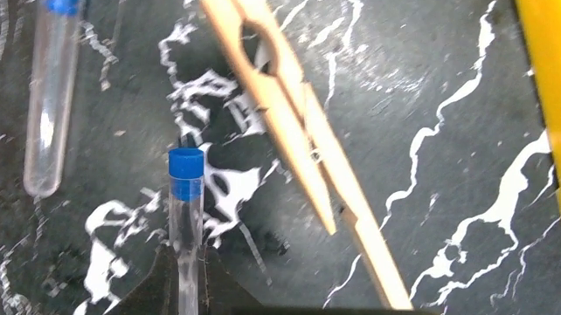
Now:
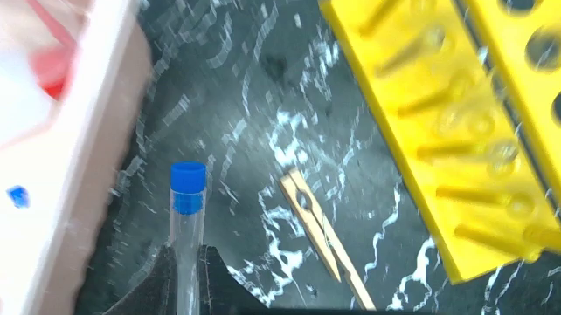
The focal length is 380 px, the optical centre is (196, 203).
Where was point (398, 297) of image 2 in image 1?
[445, 257]
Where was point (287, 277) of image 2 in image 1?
[229, 221]
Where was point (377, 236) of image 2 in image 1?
[422, 133]
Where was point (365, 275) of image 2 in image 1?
[387, 214]
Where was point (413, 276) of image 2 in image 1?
[486, 216]
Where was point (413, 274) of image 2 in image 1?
[487, 212]
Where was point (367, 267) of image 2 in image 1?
[392, 199]
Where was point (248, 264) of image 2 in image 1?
[152, 198]
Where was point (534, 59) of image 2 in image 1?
out of view
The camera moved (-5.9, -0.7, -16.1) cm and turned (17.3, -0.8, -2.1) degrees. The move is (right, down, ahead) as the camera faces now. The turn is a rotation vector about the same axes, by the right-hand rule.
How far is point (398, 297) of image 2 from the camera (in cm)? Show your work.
In image 1: (445, 257)
Lens distortion: small
Without the rotation = (445, 257) rotated by (-17.3, 0.8, 2.1) degrees = (474, 395)
Shift in y = 395 - 297 = 98 px
Pixels from centre = 395 - 203 = 192 px
Depth = (focal length · move down - pixels from centre · move ahead) / shift = (380 · (-0.7) - 192 · (-16.1)) / 98 = (-266 - (-3091.2)) / 98 = 2825.2 / 98 = 28.8 cm
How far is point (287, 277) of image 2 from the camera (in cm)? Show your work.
In image 1: (229, 221)
Lens distortion: small
Without the rotation = (229, 221) rotated by (-17.3, 0.8, 2.1) degrees = (234, 343)
Shift in y = 343 - 277 = 66 px
Pixels from centre = 343 - 203 = 140 px
Depth = (focal length · move down - pixels from centre · move ahead) / shift = (380 · (-0.7) - 140 · (-16.1)) / 66 = (-266 - (-2254)) / 66 = 1988 / 66 = 30.1 cm
